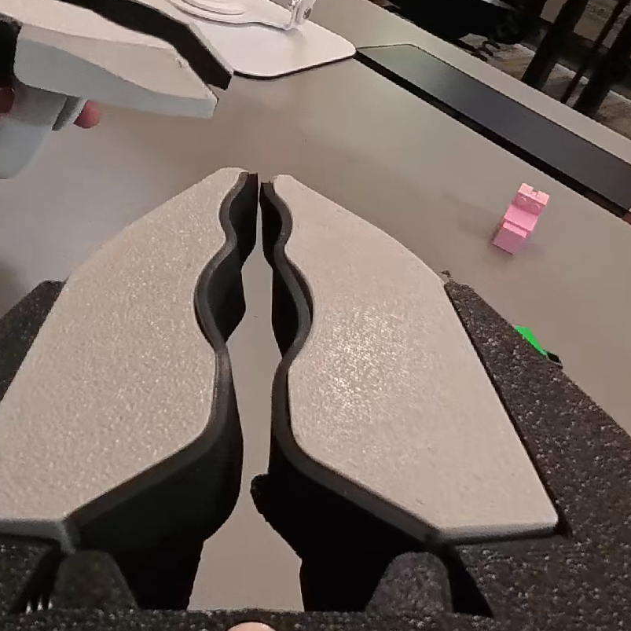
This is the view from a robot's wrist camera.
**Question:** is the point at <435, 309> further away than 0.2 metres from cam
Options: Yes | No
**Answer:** No

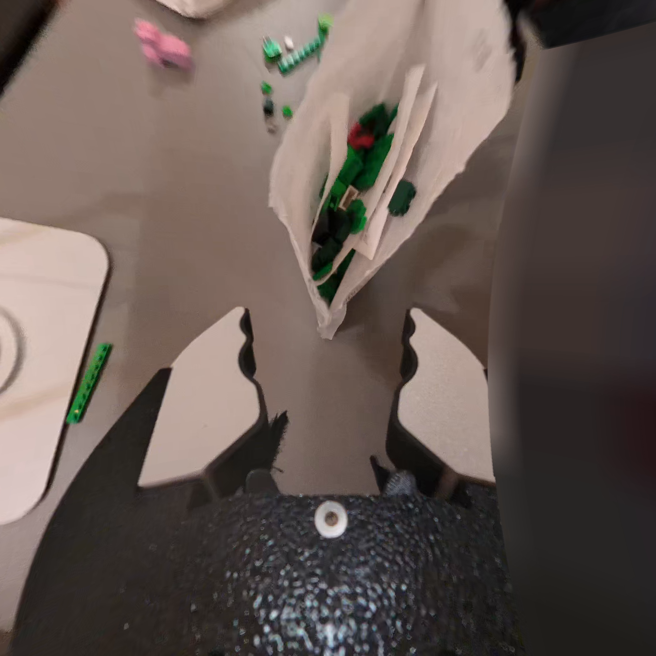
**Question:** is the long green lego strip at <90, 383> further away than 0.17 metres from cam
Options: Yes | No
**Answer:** Yes

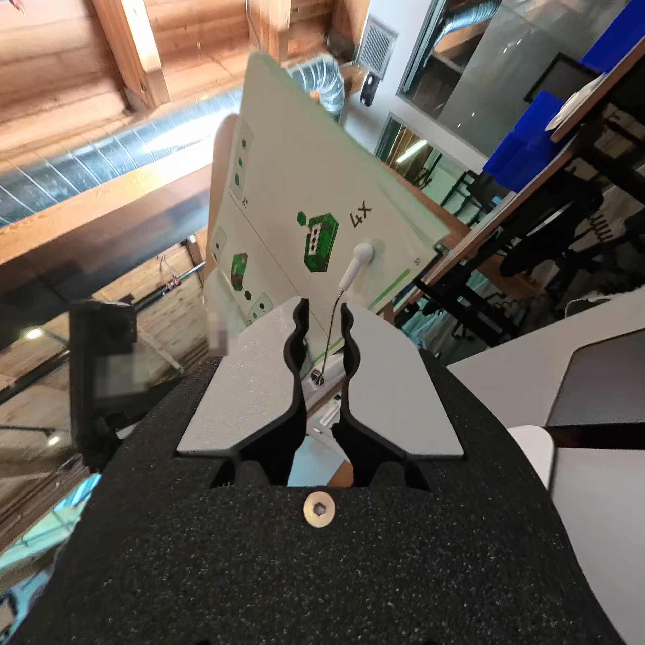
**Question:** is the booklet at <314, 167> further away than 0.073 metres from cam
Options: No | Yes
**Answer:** Yes

